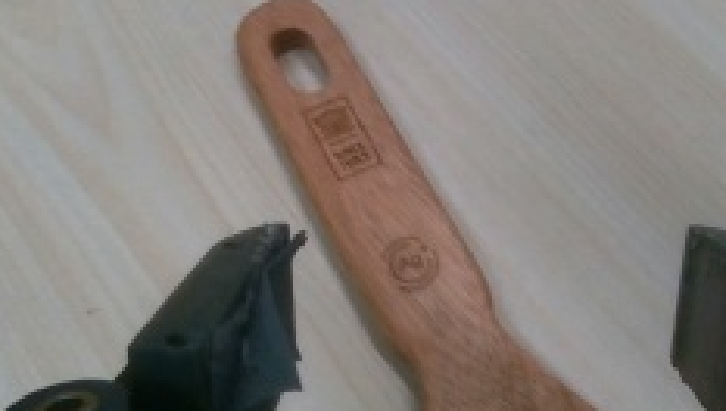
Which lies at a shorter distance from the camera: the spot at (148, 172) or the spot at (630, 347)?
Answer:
The spot at (630, 347).
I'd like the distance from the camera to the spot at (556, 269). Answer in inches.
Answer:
5.8 in.
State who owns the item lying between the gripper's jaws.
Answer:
Can't tell from the photo
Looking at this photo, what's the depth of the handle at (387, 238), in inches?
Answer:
5.6 in.
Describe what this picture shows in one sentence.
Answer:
A brown wooden utensil with a slotted handle and two engraved marks lies on a pale wood-grain surface, with dark gripper jaws on either side.
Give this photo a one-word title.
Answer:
Utensil
